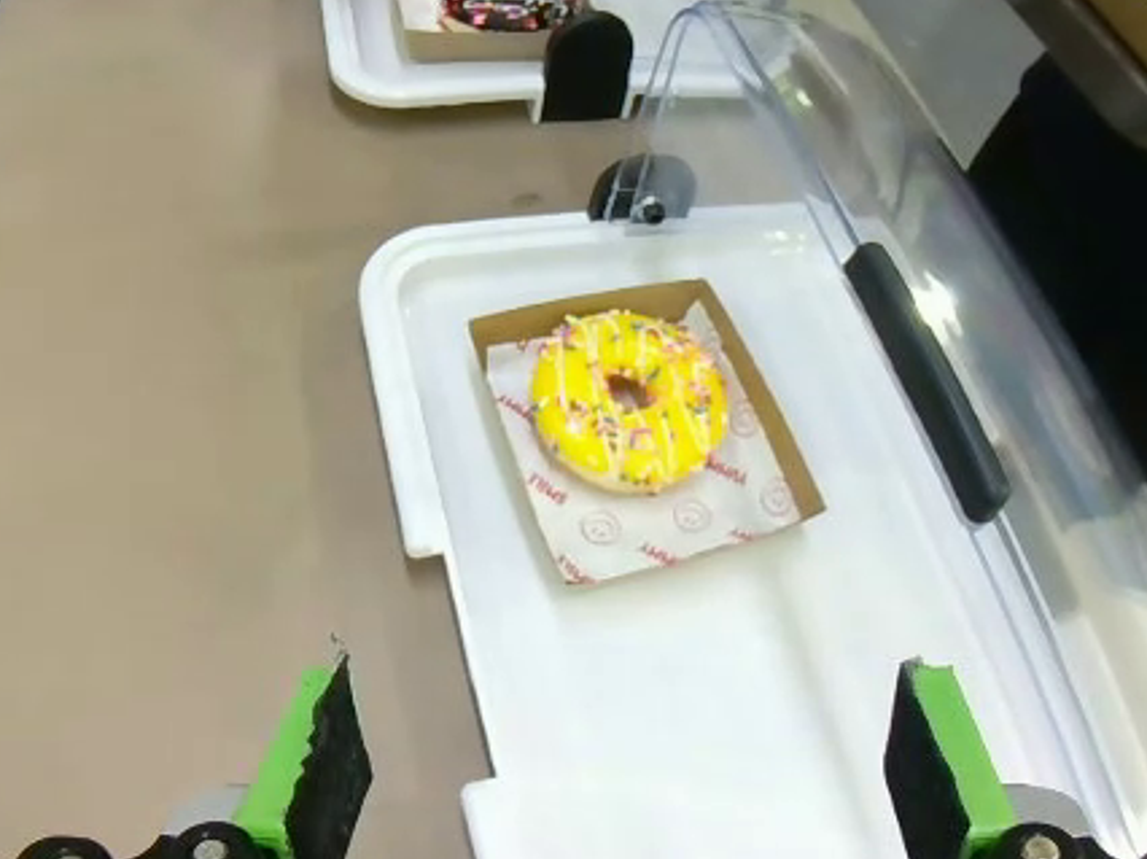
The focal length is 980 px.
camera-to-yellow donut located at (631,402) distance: 45.1 centimeters
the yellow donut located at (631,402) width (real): 9.2 centimeters
